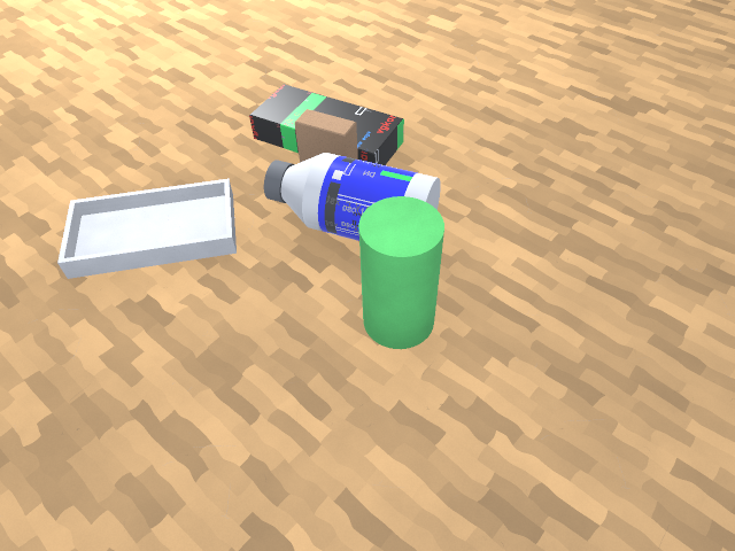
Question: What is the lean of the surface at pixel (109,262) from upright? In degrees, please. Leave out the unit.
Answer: 1

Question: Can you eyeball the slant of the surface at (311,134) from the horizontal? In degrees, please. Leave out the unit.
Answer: 90

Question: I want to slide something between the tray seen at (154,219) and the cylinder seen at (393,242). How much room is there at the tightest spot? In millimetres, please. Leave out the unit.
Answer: 109

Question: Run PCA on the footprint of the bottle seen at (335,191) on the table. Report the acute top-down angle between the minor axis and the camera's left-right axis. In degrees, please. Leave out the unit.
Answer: 68

